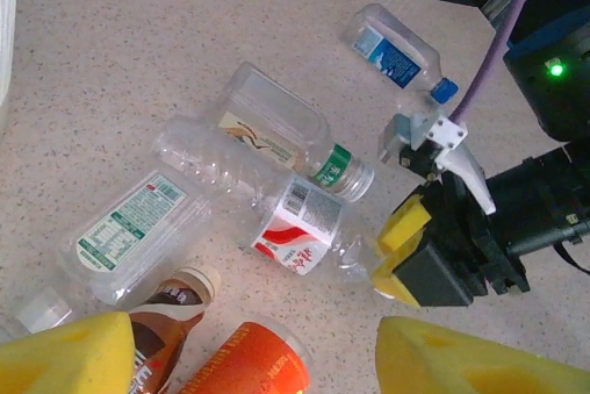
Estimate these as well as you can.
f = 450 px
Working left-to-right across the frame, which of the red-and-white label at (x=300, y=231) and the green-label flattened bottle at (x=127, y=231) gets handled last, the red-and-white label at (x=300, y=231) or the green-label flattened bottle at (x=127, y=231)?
The red-and-white label.
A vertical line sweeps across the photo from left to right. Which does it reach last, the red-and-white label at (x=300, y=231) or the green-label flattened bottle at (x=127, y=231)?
The red-and-white label.
